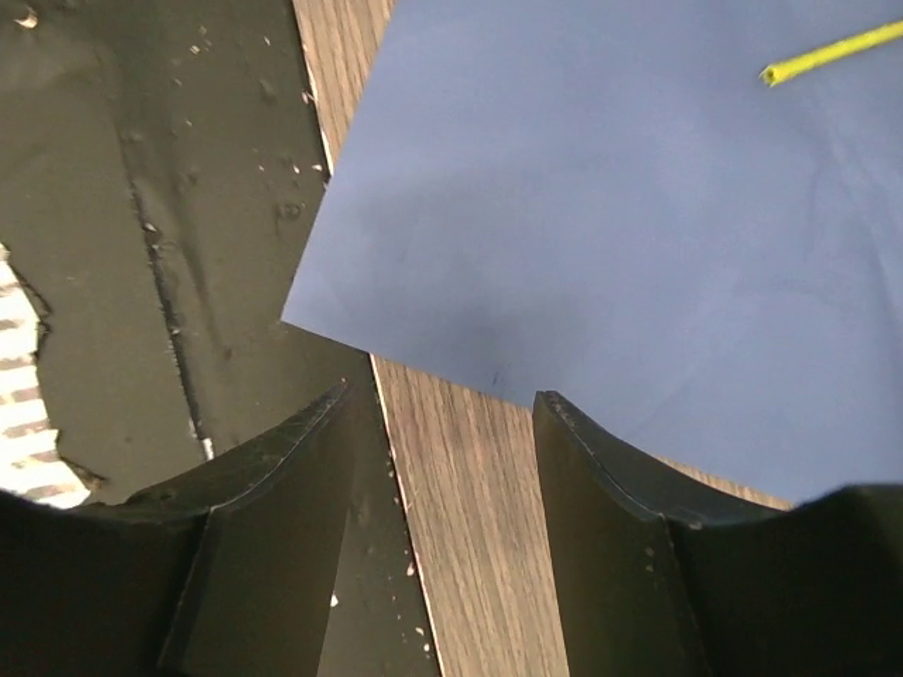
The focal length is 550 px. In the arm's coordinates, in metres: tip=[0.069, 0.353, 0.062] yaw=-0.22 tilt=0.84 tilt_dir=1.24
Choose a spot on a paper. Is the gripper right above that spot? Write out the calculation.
Paper: at (579, 205)
Where the gripper would land: (430, 383)
Offset right in the image ≈ 0.053 m
Offset up in the image ≈ 0.063 m
Image right, in the arm's axes = (cos(yaw), sin(yaw)) = (cos(-0.22), sin(-0.22)) = (0.976, -0.218)
Image up, in the arm's axes = (-sin(yaw), cos(yaw)) = (0.218, 0.976)
Move = offset right * image right + offset up * image up = 0.053 * (0.976, -0.218) + 0.063 * (0.218, 0.976) = (0.065, 0.050) m
New position = tip + move = (0.069, 0.353) + (0.065, 0.050) = (0.134, 0.403) m
Distance to move = sqrt(0.065^2 + 0.050^2) = 0.082 m
Lined up (within 0.02 m)? 0.082 >= 0.02, so no
